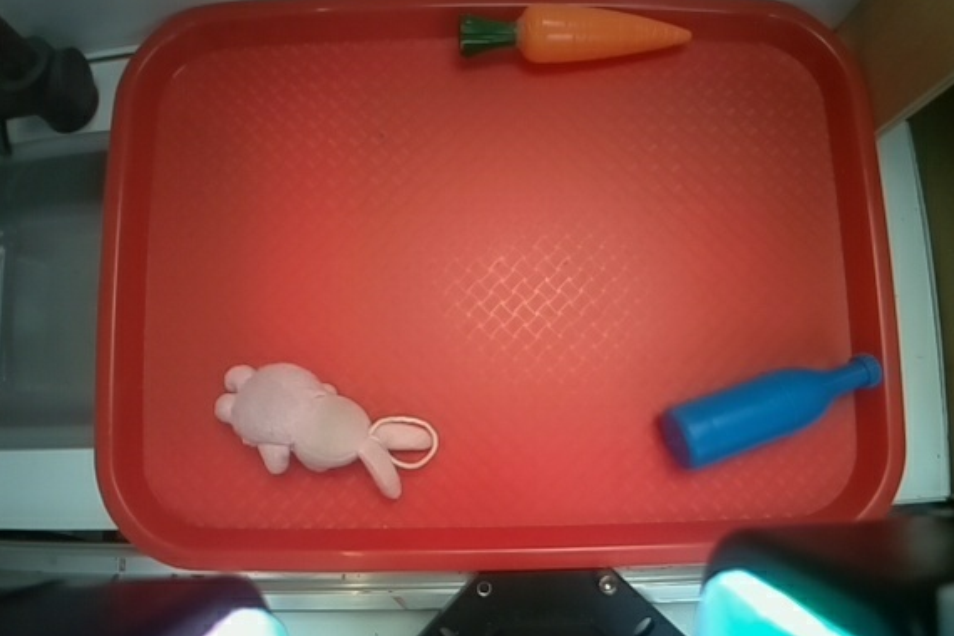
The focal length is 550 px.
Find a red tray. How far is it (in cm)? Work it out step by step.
Position in the image: (491, 233)
Opposite edges: (101, 287), (889, 272)
Apparent size = √((889 − 101)² + (287 − 272)²) = 788 px
Real size ≈ 40.1 cm
Distance = focal length × real size / apparent size = 550 × 40.1 / 788 = 28.0 cm
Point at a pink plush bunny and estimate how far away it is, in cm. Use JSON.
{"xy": [315, 425], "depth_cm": 25.7}
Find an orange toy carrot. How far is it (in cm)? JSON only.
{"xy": [579, 34], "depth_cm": 27.4}
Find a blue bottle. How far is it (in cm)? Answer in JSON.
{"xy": [765, 412], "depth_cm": 26.1}
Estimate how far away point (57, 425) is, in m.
0.285
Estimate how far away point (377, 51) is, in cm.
29.1
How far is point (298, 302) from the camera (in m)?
0.281
